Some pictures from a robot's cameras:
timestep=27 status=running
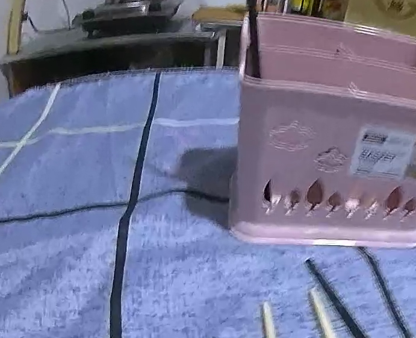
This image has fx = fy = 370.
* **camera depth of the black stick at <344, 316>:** 18.5 centimetres
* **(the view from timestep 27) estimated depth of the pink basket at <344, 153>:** 21.3 centimetres
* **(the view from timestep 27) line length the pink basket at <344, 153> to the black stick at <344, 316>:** 9.7 centimetres
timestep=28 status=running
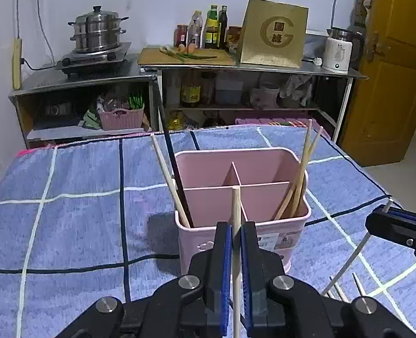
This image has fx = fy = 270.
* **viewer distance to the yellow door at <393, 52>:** 122.9 centimetres
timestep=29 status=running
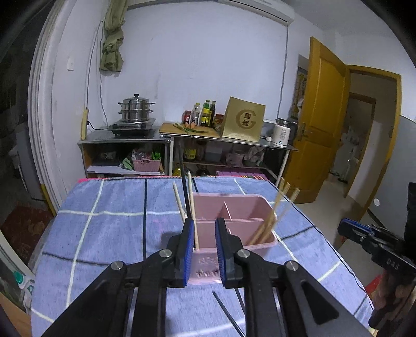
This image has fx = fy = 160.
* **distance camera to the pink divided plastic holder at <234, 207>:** 29.1 centimetres
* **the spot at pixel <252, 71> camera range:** 128.8 centimetres
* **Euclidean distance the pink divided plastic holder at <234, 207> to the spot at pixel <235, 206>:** 0.3 centimetres
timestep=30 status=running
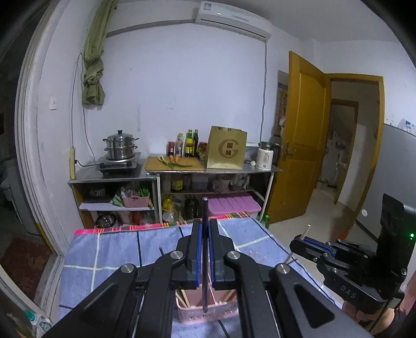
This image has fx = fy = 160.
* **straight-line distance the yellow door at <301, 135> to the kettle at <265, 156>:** 56.8 centimetres
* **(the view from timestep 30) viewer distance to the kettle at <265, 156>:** 129.7 centimetres
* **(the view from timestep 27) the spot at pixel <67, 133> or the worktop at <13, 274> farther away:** the spot at pixel <67, 133>
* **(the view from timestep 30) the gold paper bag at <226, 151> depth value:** 119.1 centimetres
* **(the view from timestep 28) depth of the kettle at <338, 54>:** 114.8 centimetres
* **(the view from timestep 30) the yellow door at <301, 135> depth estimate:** 140.2 centimetres
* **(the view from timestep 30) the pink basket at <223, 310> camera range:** 26.7 centimetres
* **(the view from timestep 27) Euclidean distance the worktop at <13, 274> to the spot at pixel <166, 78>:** 37.6 centimetres
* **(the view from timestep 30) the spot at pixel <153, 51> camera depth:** 107.1 centimetres
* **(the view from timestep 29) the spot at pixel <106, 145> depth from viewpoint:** 111.1 centimetres
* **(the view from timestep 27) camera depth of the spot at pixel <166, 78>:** 53.7 centimetres
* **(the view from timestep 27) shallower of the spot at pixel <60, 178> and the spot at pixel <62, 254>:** the spot at pixel <62, 254>
